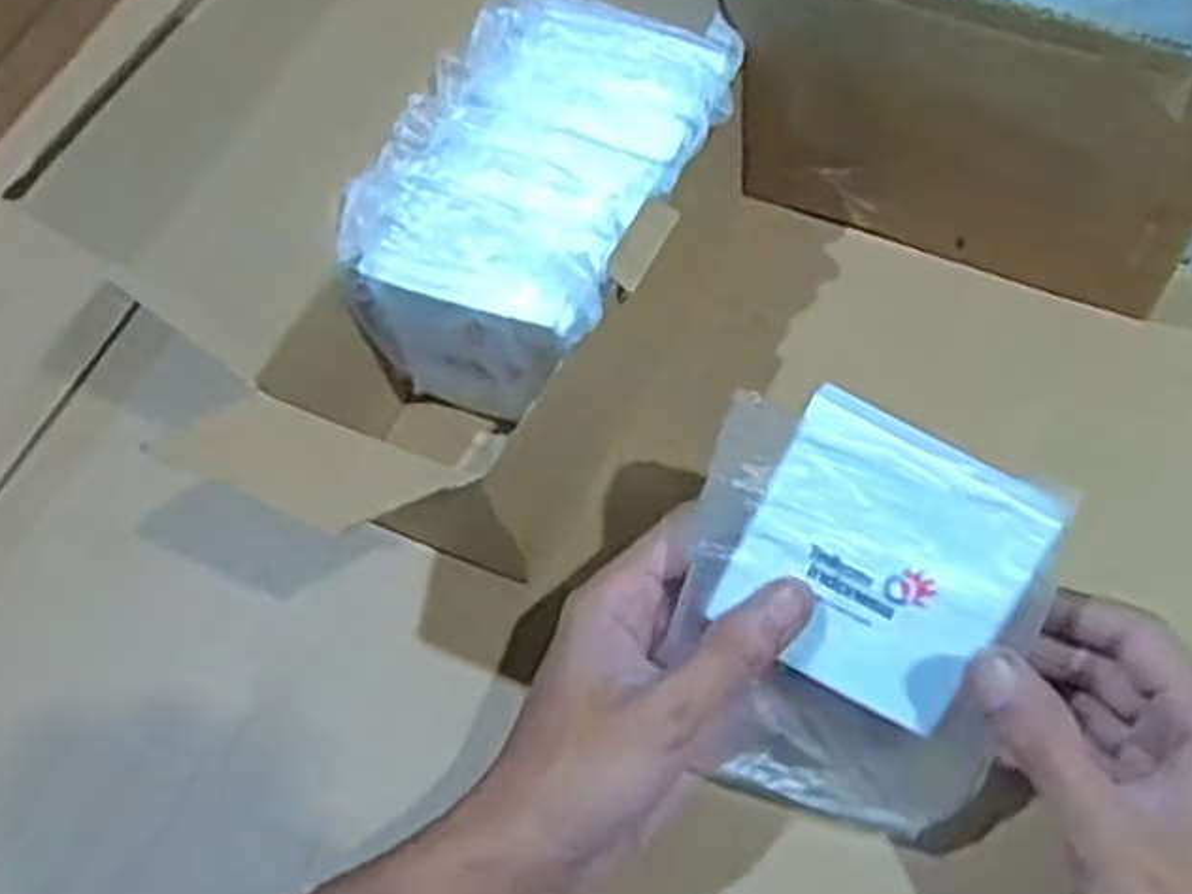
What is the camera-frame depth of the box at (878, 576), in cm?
35.9
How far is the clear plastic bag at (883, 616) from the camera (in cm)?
37.2
